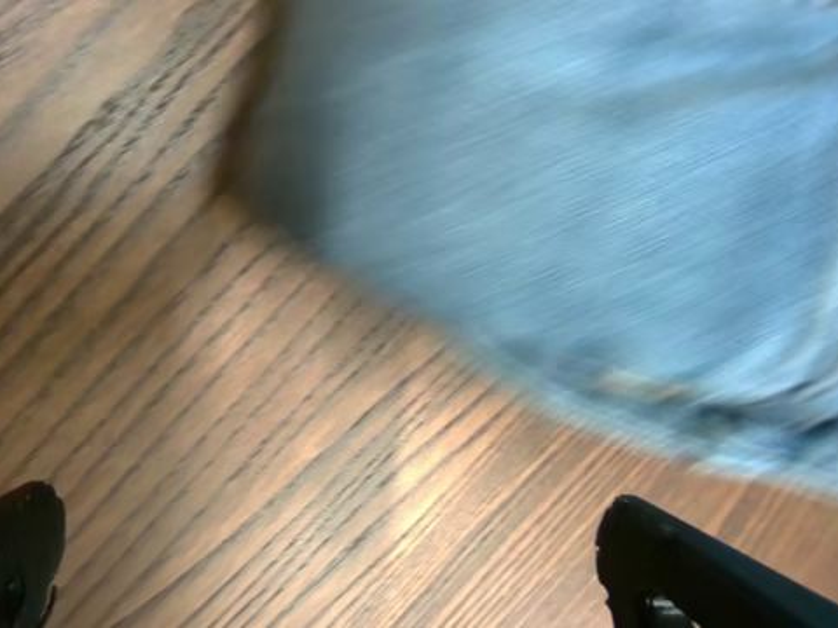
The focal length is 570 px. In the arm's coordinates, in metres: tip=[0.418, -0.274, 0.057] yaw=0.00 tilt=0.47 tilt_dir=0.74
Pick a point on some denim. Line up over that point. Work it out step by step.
Denim: at (587, 171)
Where the gripper would land: (251, 410)
Error right in the picture ≈ 0.100 m
Error up in the picture ≈ 0.067 m
Picture right, in the arm's axes = (cos(yaw), sin(yaw)) = (cos(0.00), sin(0.00)) = (1.000, 0.000)
Picture up, in the arm's axes = (-sin(yaw), cos(yaw)) = (0.000, 1.000)
Move = error right · picture right + error up · picture up = 0.100 · (1.000, 0.000) + 0.067 · (0.000, 1.000) = (0.100, 0.067) m
Goal = tip + move = (0.418, -0.274) + (0.100, 0.067) = (0.518, -0.207) m
Length of the move = √(0.100² + 0.067²) = 0.120 m
Already lined up (within 0.02 m)? 0.120 ≥ 0.02, so no
